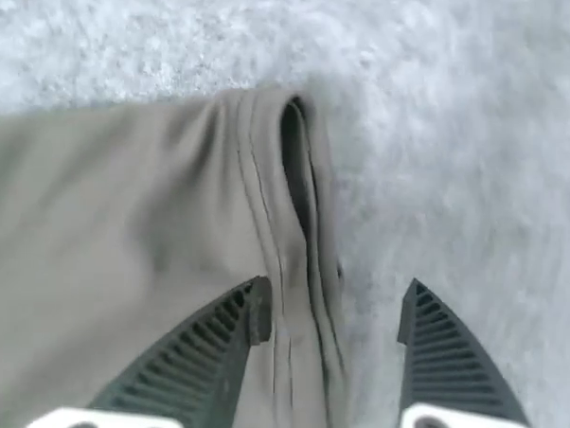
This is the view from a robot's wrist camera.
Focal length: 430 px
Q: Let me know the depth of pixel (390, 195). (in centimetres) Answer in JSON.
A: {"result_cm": 18.5}
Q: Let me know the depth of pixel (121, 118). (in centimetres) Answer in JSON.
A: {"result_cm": 14.1}
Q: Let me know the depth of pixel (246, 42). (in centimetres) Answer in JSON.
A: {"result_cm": 16.7}
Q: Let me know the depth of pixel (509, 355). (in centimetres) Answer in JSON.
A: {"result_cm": 20.6}
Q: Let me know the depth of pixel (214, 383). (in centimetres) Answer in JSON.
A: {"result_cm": 8.3}
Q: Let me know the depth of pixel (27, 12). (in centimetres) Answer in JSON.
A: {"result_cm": 15.7}
